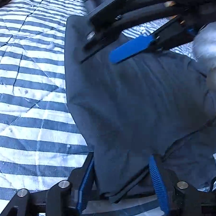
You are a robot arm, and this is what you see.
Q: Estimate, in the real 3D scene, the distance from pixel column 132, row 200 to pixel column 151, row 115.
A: 105 millimeters
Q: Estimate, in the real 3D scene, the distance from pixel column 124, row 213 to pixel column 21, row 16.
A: 305 millimeters
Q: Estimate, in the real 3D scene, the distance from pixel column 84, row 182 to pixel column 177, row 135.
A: 151 millimeters
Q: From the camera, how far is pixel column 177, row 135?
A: 182 millimeters
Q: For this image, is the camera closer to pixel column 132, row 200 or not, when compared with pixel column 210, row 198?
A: no
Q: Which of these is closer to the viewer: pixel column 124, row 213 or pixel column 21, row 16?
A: pixel column 124, row 213
